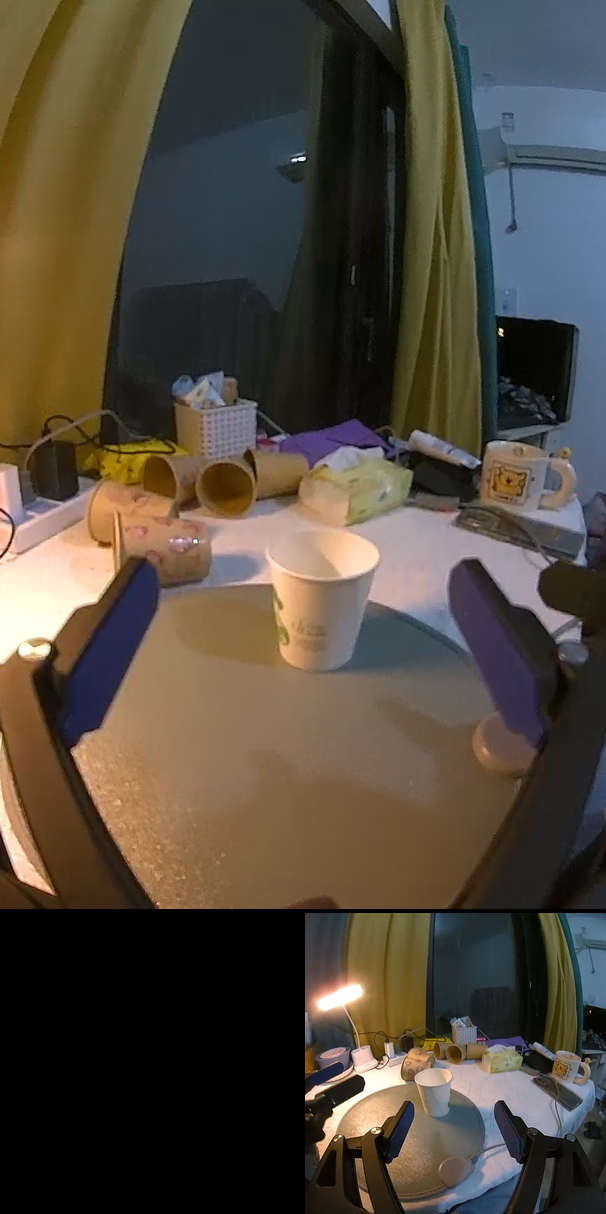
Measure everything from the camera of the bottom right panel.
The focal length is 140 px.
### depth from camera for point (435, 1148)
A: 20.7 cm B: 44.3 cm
A

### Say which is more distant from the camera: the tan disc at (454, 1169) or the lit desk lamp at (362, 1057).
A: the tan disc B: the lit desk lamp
B

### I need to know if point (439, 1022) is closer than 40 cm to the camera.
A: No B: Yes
A

